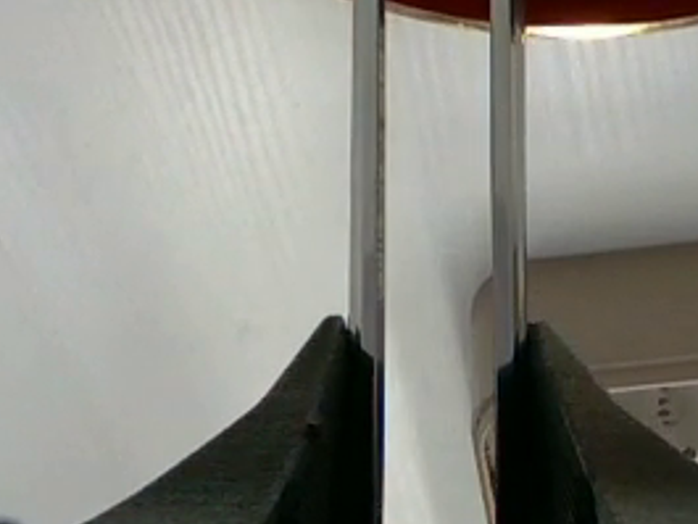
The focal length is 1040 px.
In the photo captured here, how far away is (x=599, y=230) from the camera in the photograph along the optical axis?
31.4 cm

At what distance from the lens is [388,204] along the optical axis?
316 mm

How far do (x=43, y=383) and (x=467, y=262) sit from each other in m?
0.156

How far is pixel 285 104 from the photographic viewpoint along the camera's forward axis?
299 mm

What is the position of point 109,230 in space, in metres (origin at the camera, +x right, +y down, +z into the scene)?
(-0.074, -0.010, 0.331)

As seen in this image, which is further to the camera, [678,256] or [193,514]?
[678,256]

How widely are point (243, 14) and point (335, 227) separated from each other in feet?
0.241

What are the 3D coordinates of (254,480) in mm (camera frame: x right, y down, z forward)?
(-8, 18, 90)

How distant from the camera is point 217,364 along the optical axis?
36.2 centimetres

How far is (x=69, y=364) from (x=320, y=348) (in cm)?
25.5

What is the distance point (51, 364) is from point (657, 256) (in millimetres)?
207

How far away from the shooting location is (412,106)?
295mm

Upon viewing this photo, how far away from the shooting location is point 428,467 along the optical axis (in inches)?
15.12

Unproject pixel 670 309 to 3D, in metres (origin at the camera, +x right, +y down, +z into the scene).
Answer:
(0.093, 0.014, 0.291)

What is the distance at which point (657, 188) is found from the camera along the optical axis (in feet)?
0.995

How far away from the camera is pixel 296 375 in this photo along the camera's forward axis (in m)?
0.121

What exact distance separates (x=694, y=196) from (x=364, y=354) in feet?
0.671

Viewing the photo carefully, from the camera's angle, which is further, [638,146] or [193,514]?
[638,146]

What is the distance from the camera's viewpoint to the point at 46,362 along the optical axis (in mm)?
367

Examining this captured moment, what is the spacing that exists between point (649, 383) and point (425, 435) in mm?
117
